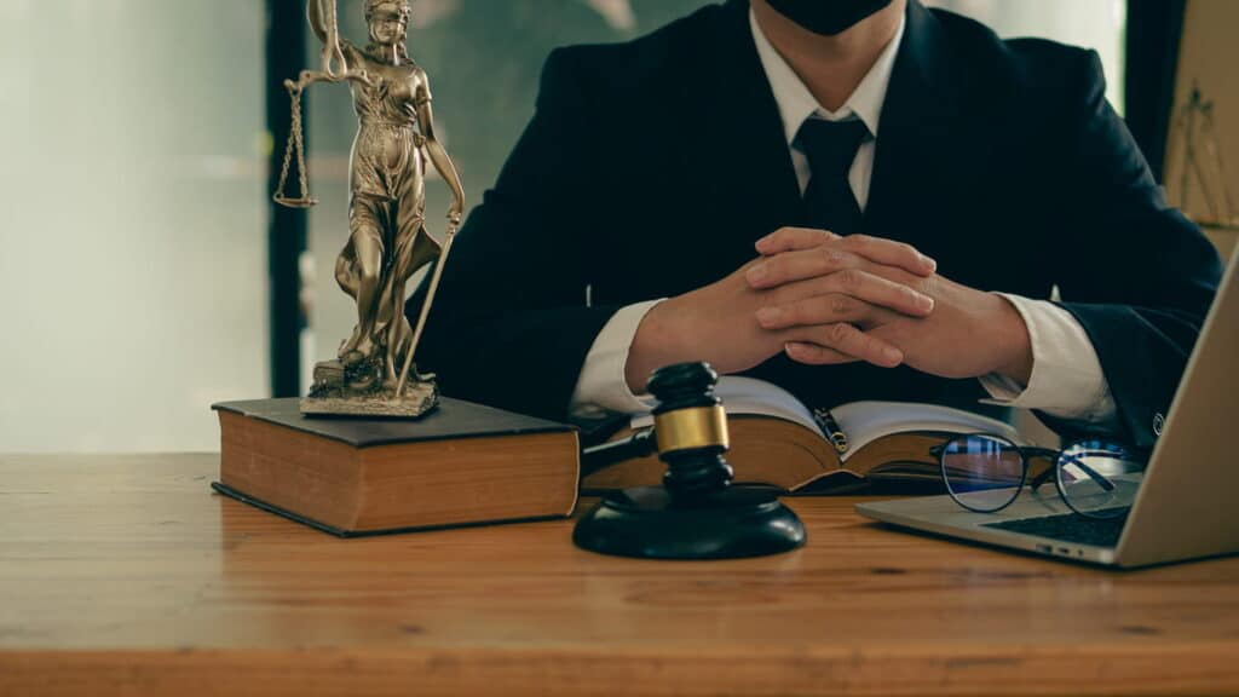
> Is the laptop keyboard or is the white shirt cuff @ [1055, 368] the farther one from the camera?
the white shirt cuff
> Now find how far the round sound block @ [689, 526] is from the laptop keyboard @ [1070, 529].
8.3 in
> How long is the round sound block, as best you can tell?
4.7 in
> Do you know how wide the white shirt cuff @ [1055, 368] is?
4.1 in
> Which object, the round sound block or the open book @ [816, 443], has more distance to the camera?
the open book
